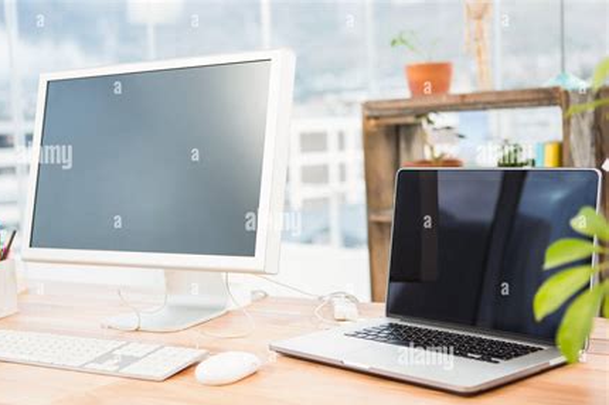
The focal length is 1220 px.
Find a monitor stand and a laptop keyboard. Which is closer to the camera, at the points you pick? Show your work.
Monitor stand: at (180, 303), depth: about 222.3 cm
Laptop keyboard: at (445, 341), depth: about 185.1 cm
Comparison: 185.1 < 222.3
Answer: laptop keyboard
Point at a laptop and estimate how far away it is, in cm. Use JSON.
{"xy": [463, 279], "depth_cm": 191.1}
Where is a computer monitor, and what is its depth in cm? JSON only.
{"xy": [164, 174], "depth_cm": 209.5}
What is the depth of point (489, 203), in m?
1.893
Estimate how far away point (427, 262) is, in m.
1.973
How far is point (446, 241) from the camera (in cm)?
194.5
